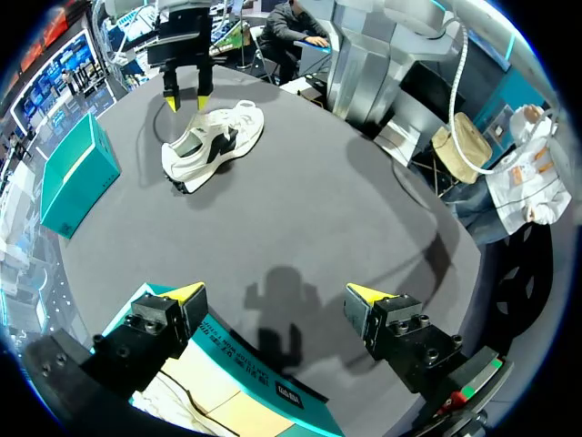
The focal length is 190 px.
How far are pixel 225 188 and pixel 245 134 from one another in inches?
5.48

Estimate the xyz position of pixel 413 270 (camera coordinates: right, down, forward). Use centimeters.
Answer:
(30.1, 12.4, 36.8)

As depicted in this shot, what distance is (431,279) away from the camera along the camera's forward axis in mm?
360

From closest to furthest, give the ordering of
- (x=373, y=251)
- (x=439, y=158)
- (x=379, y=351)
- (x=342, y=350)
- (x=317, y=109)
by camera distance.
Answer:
1. (x=379, y=351)
2. (x=342, y=350)
3. (x=373, y=251)
4. (x=317, y=109)
5. (x=439, y=158)

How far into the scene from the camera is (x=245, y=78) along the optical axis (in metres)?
0.605

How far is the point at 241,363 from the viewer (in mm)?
215

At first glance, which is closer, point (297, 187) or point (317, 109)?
point (297, 187)

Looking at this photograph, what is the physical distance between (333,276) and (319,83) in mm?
1125

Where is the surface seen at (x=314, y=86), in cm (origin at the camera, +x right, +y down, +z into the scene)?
(17.7, -80.1, 96.2)

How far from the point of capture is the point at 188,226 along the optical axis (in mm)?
372

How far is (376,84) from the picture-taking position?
0.605m

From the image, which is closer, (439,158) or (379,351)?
(379,351)

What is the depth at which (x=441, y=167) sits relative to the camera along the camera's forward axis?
1.294 m

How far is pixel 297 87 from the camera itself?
949 mm

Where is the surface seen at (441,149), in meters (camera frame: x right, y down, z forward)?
(1.394, -0.608, 1.210)

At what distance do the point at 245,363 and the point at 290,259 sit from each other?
208mm

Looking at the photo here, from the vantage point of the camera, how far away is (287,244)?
0.374 m

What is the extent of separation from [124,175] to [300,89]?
0.996 m

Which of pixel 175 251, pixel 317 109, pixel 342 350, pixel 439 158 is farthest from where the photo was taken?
pixel 439 158

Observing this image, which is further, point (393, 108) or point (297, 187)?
point (393, 108)

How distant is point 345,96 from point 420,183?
1.724 ft

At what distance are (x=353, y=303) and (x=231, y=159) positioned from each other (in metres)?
0.429

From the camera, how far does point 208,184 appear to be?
0.412 meters
